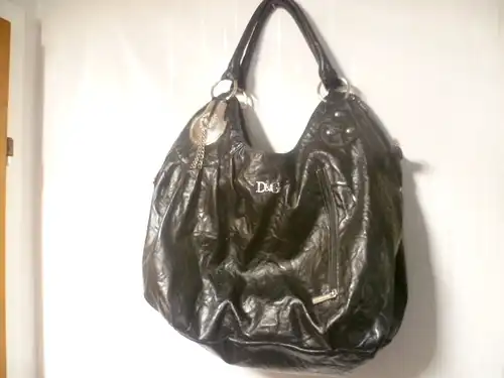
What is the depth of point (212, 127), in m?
0.659
